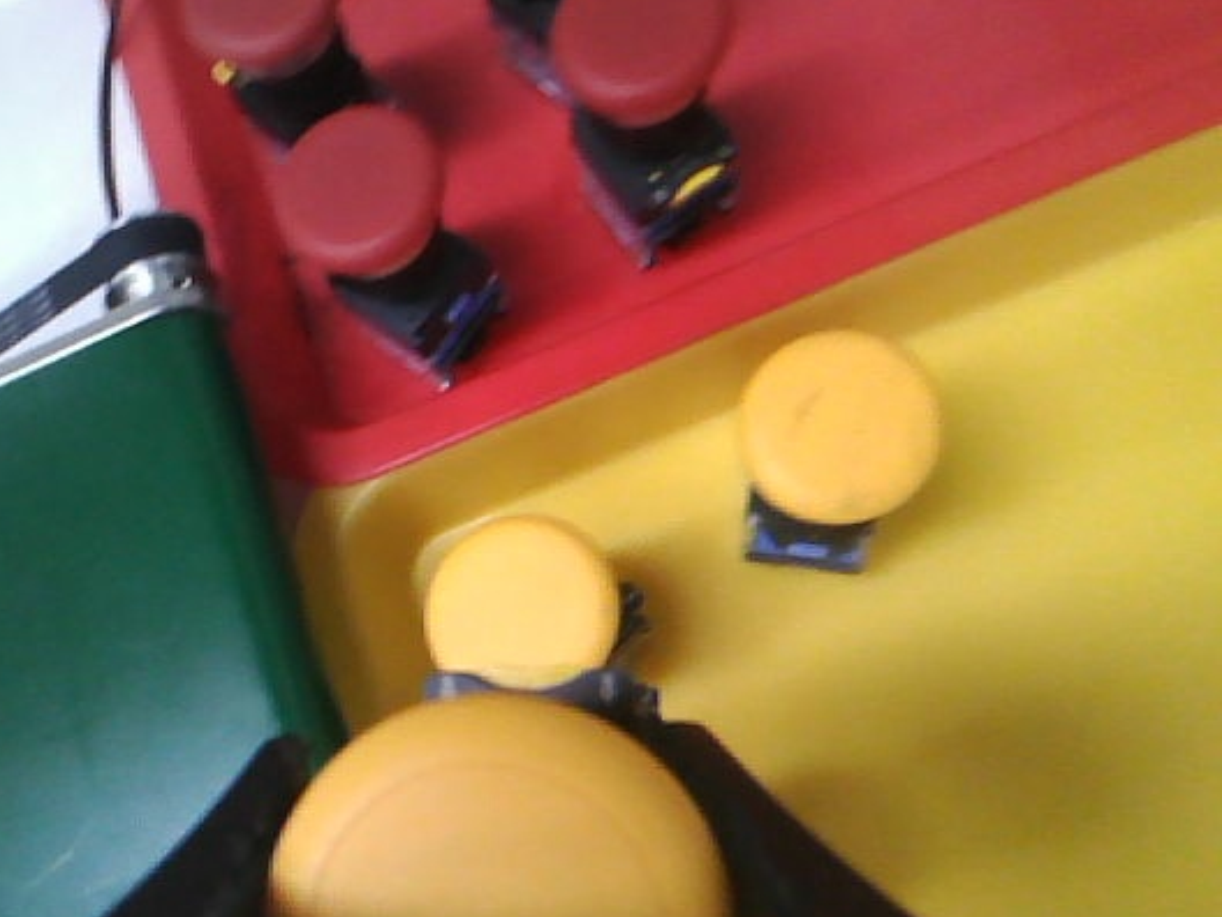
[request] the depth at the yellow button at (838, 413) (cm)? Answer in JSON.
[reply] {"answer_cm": 21.7}
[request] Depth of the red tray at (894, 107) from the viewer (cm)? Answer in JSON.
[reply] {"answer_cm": 30.7}
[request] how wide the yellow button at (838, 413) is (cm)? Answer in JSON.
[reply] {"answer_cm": 3.7}
